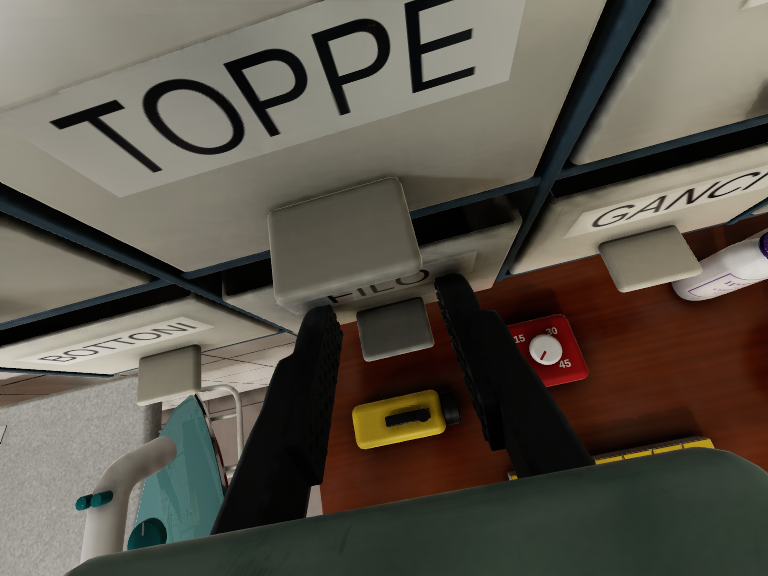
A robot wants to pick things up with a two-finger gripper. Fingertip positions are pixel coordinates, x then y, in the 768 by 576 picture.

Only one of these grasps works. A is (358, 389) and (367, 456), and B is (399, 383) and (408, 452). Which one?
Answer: B

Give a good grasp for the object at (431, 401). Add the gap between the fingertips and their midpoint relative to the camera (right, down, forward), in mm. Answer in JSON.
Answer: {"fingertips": [[401, 387], [414, 447]], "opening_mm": 71, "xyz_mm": [29, 160, 397]}

